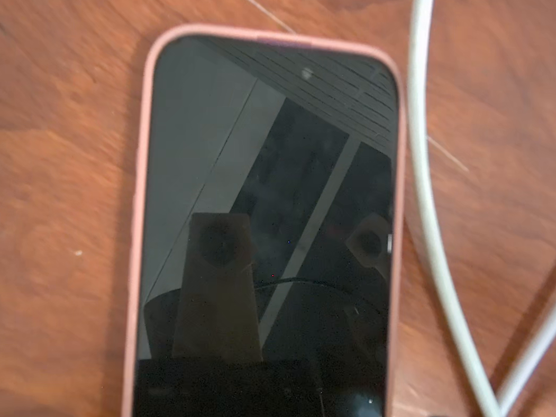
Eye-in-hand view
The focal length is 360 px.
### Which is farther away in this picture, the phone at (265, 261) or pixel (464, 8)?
Pixel (464, 8), I'd say.

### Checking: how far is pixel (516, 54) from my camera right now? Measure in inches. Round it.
I'd estimate 5 inches.

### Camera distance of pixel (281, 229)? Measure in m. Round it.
Somewhere near 0.11 meters.

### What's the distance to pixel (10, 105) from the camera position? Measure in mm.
101 millimeters, roughly.

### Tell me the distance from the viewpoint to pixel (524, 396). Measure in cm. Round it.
Looks like 12 centimeters.

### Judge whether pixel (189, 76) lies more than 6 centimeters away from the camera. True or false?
True

